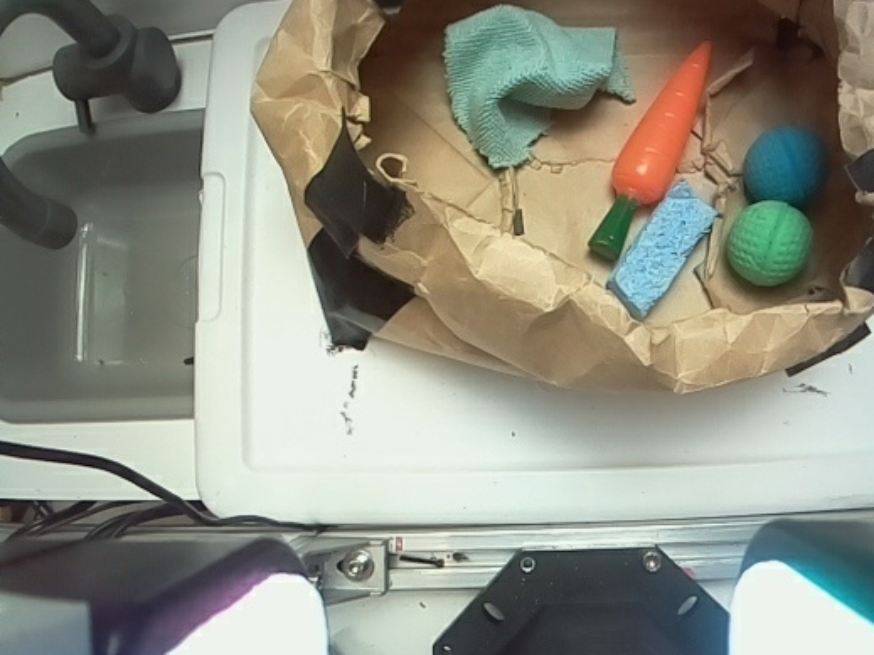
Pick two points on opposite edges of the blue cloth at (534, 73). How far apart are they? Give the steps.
Physical size ≈ 9.7 cm
Opposite edges: (451, 109), (617, 39)
Size in pixels = √((617 − 451)² + (109 − 39)²) = 180 px
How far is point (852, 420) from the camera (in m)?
0.284
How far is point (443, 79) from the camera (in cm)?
30.3
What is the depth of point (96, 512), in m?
0.313
